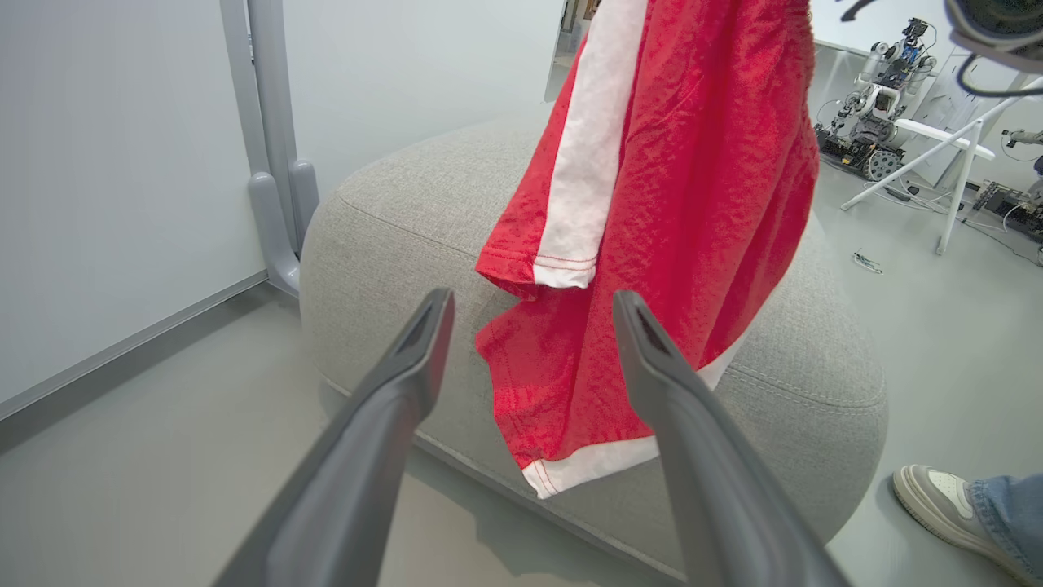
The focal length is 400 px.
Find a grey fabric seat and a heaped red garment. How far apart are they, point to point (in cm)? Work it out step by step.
Grey fabric seat: at (400, 229), depth ≈ 34.8 cm
Heaped red garment: at (661, 202), depth ≈ 20.1 cm
Gap across the image ≈ 17.6 cm
Depth gap = 34.8 - 20.1 = 14.7 cm
Total distance = √(gap across the image² + depth gap²) = √(17.6² + 14.7²) = 22.9 cm
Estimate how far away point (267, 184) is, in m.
0.572
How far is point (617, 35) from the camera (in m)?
0.200
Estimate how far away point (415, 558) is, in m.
0.423
